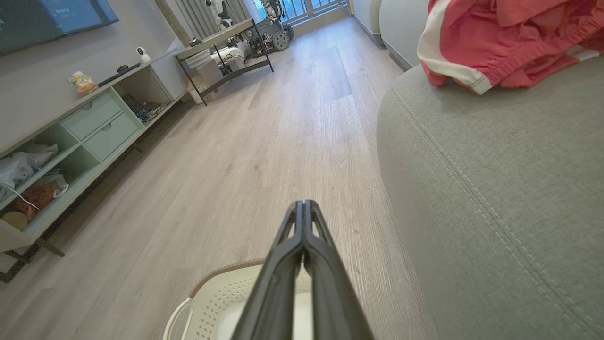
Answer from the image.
For this image, is the metal rack located at (x=235, y=31) less than 1 m away from the camera?
Answer:
No
Give me the range from the camera to the green TV cabinet located at (x=71, y=141). A rough figure will do. Reply in plain English.
Answer:
The camera is separated from the green TV cabinet located at (x=71, y=141) by 1.3 m.
Quick one: depth of the point at (x=465, y=63)? A rough figure will do. Reply in plain English.
Answer:
From the viewpoint of this photo, the point at (x=465, y=63) is 0.3 m away.
Which of these two is further from the camera: the point at (x=332, y=68), the point at (x=42, y=258)? Reply in plain English.
Answer:
Comparing the point at (x=42, y=258) and the point at (x=332, y=68), the more distant object is the point at (x=332, y=68).
Am I right that the point at (x=193, y=138) is closer to the camera than the point at (x=111, y=234), or not?
Answer:
No
